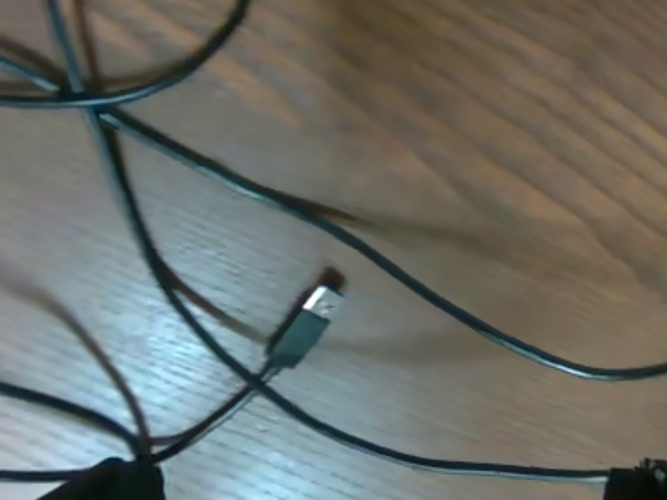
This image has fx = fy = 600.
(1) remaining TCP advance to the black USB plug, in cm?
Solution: 14.2 centimetres
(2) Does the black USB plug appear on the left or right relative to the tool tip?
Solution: left
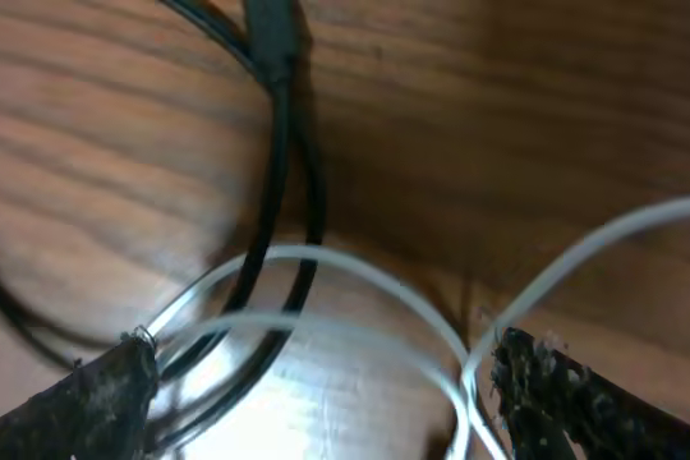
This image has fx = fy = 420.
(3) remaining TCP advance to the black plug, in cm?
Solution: 5.4 centimetres
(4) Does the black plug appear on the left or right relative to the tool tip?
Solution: left
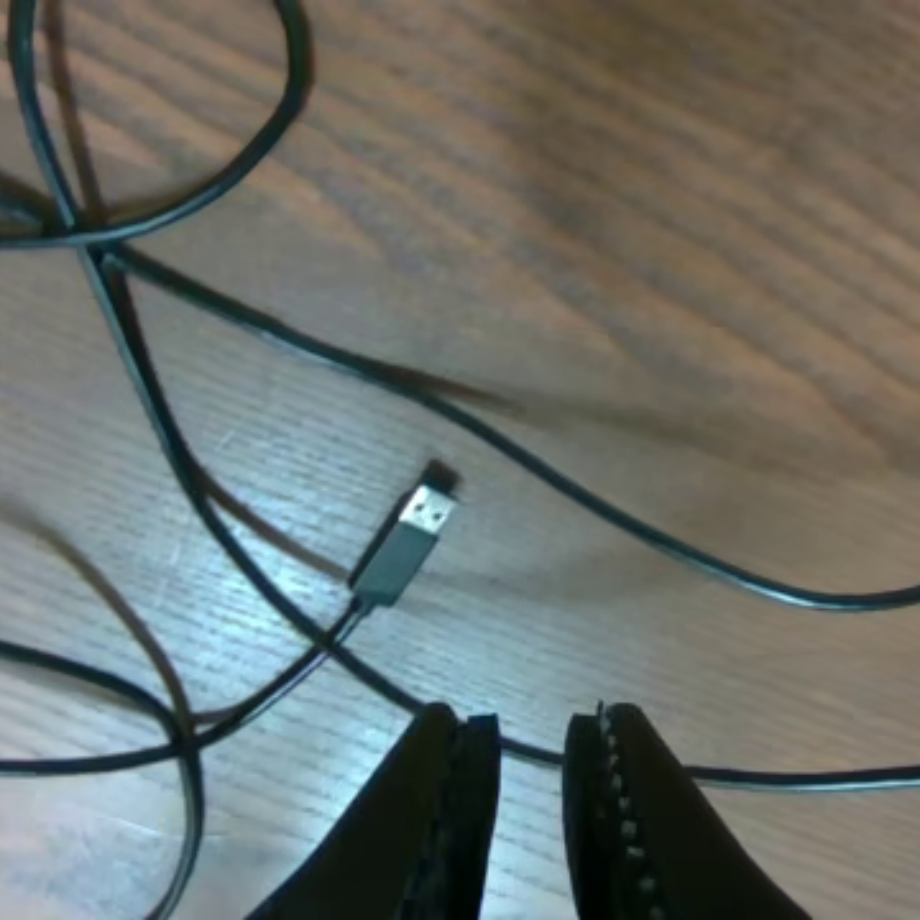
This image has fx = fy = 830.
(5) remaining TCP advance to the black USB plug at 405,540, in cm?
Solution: 13.2 centimetres
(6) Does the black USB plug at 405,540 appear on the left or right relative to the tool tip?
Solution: left
